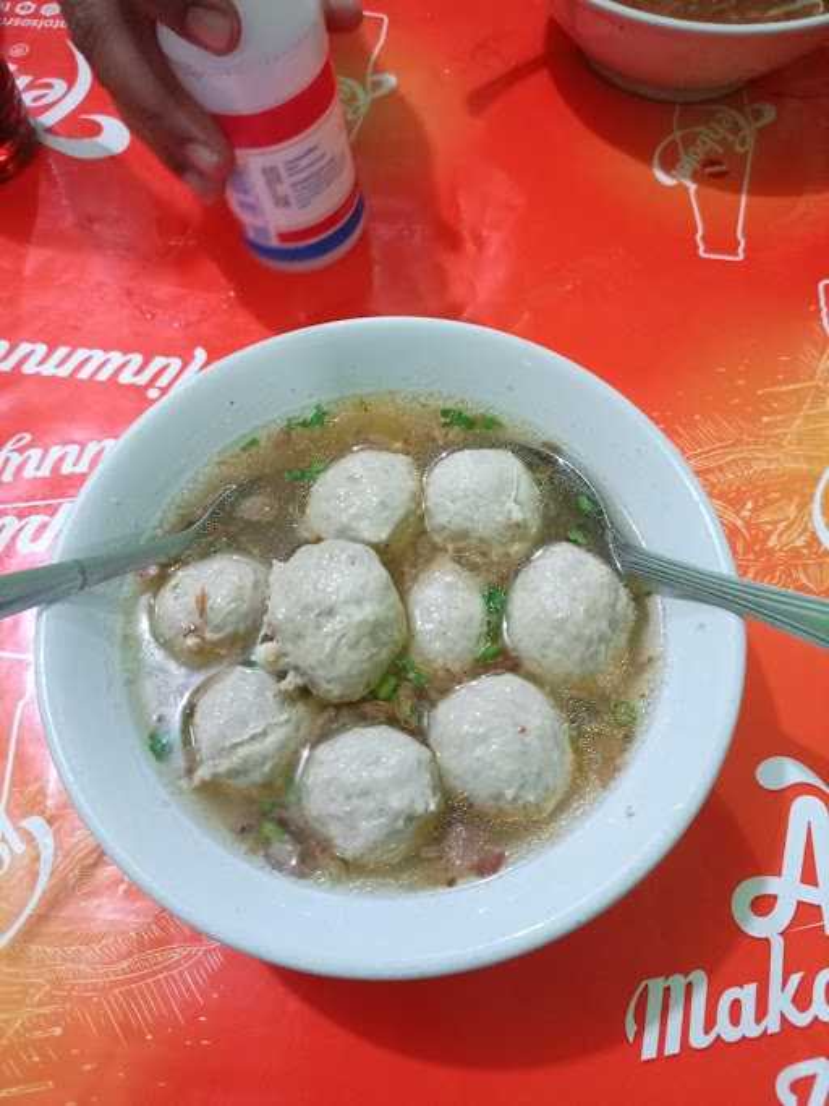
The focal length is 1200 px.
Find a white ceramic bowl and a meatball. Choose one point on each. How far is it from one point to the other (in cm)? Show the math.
White ceramic bowl: at (387, 917), depth ≈ 28.4 cm
Meatball: at (335, 619), depth ≈ 30.4 cm
Gap in the image plane ≈ 7.1 cm
Depth gap = 30.4 - 28.4 = 2.0 cm
Distance = √(gap in the image plane² + depth gap²) = √(7.1² + 2.0²) = 7.4 cm
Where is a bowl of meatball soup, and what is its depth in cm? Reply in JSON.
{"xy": [387, 653], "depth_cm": 31.2}
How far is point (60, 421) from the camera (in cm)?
40.6
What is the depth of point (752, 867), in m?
0.329
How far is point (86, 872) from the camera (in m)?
0.337
